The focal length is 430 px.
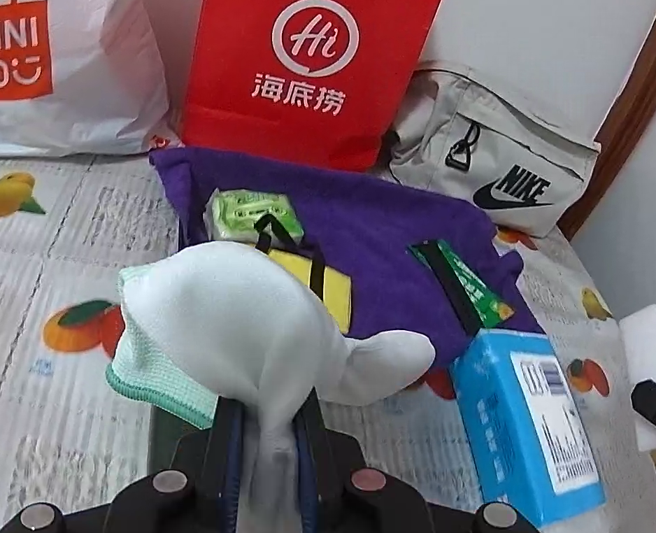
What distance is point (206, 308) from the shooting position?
3.91 inches

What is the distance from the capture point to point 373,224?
45.6 centimetres

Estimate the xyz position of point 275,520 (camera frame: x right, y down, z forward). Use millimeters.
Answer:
(-12, 65, 96)

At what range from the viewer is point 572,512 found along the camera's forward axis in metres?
0.224

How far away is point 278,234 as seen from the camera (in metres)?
0.350

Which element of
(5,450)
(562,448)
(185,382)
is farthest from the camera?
(562,448)

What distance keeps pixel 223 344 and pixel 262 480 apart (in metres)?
0.036

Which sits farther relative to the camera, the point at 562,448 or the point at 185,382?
the point at 562,448

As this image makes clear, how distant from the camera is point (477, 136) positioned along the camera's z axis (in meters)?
0.481

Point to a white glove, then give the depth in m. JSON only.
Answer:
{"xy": [251, 342], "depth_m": 0.100}

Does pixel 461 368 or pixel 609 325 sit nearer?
pixel 461 368

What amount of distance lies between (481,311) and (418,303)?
0.067 meters

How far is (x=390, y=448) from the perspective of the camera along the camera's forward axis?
0.925 feet

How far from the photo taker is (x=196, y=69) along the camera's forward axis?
0.389 meters

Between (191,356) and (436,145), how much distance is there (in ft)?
1.560

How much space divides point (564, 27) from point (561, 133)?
0.643 feet

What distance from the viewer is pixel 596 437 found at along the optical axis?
1.199 feet

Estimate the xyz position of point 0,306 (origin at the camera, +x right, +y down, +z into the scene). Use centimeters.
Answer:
(-22.8, 2.6, 23.6)
